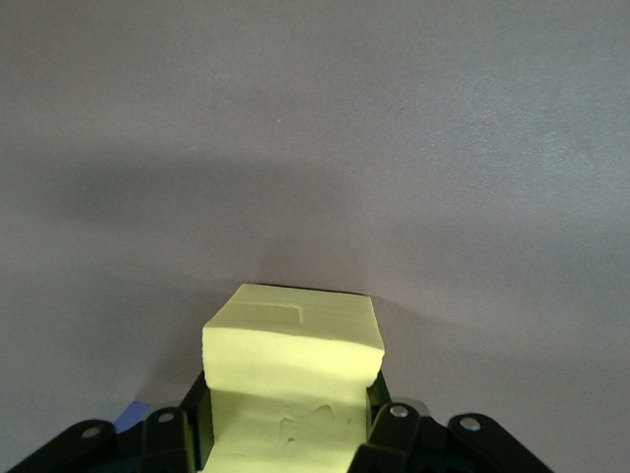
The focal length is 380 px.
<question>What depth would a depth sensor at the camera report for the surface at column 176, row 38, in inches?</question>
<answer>6.8 in</answer>
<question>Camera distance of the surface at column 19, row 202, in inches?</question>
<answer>7.6 in</answer>
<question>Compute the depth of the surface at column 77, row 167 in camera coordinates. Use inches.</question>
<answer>7.4 in</answer>
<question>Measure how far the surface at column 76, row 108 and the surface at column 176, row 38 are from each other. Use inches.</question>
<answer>2.4 in</answer>
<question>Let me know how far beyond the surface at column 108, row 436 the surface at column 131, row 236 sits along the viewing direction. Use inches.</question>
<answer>3.4 in</answer>
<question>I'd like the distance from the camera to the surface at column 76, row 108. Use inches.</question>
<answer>7.2 in</answer>
